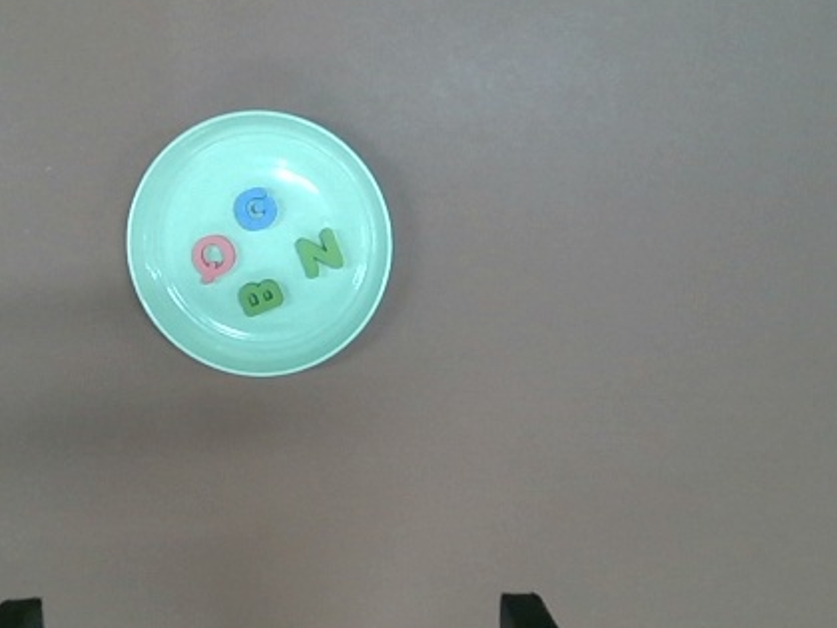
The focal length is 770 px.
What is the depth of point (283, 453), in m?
0.64
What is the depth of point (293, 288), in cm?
60.3
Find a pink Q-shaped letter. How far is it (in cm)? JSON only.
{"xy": [214, 256], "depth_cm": 59.9}
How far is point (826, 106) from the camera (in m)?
0.57
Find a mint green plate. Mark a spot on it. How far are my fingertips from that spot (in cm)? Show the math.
Where the fingertips would meet: at (272, 609), depth ≈ 16.4 cm
Mint green plate: at (260, 220), depth ≈ 59.2 cm
Forward = object depth - fingertip depth = 59.2 - 16.4 = 42.8 cm
Right of the fingertips ≈ -3.8 cm
Down from the fingertips ≈ -14.2 cm
Distance = √(forward² + right² + down²) = √(42.8² + (-3.8)² + (-14.2)²) = 45.3 cm
